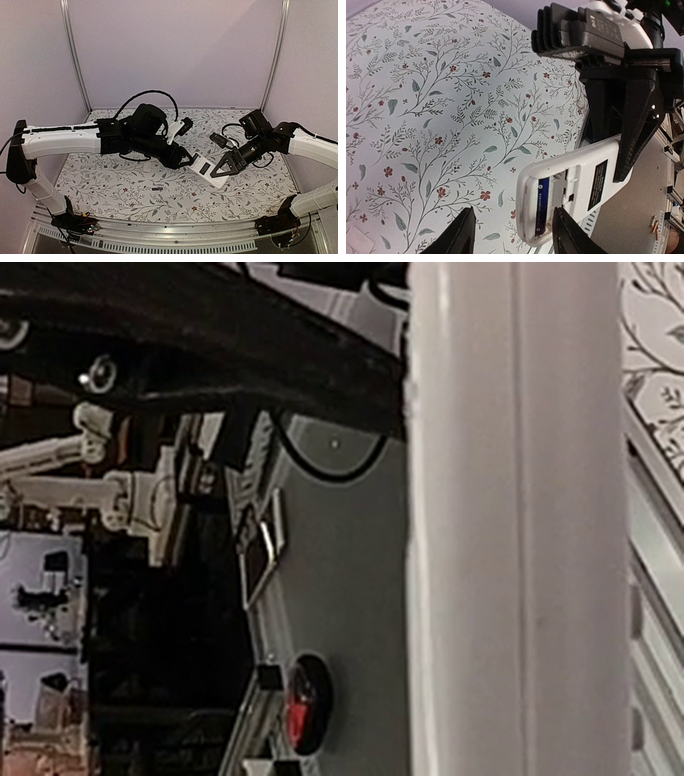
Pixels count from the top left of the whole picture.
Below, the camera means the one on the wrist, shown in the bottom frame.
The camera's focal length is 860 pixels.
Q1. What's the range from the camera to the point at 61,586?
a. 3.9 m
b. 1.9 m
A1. a.

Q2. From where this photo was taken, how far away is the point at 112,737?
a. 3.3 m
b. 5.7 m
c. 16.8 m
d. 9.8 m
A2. a.

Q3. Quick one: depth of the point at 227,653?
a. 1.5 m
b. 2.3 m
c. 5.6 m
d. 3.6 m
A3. d.

